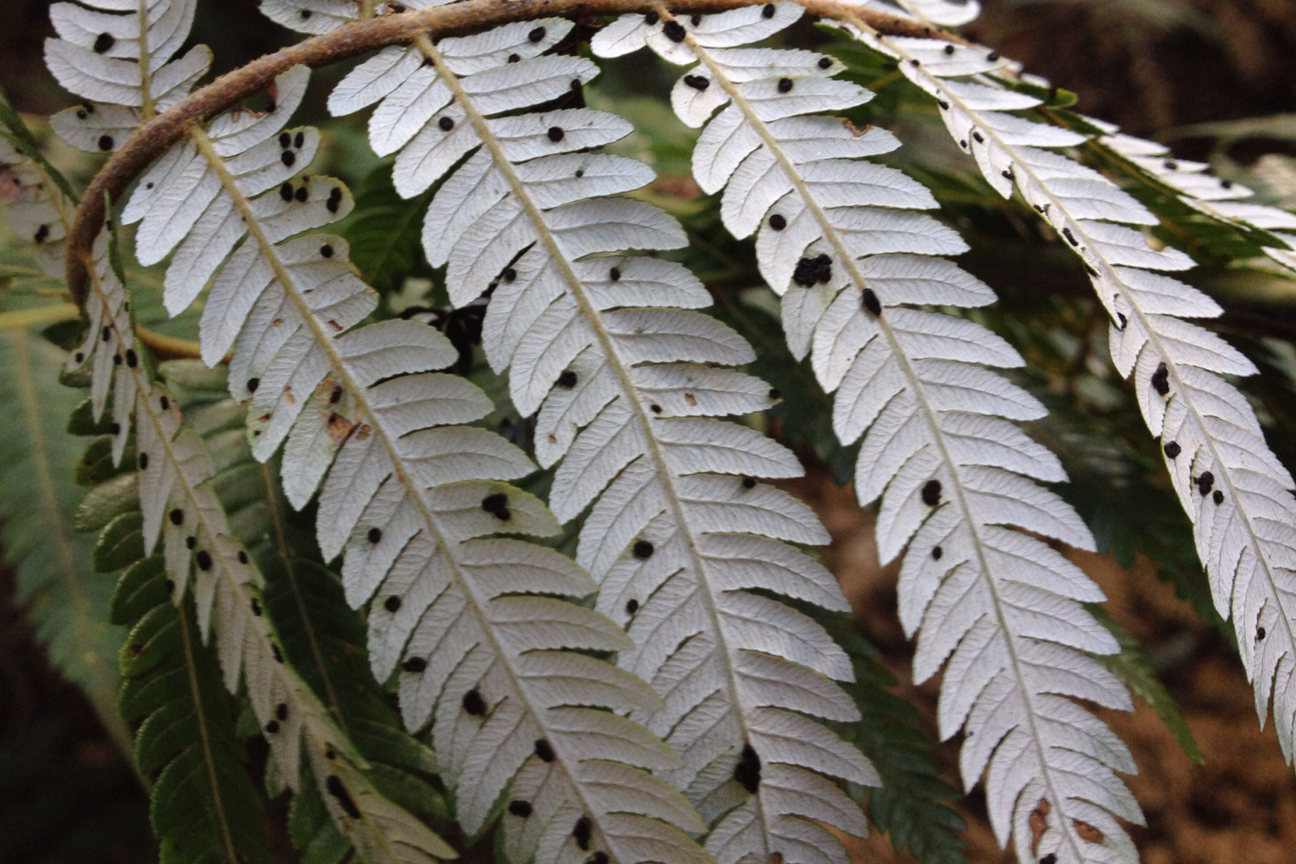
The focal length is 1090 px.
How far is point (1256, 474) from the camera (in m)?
0.082
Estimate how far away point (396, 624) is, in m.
0.078
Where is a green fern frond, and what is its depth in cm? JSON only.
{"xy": [42, 509], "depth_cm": 13.2}
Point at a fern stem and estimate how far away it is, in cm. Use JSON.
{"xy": [408, 31], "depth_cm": 8.9}
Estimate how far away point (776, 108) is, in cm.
8.8
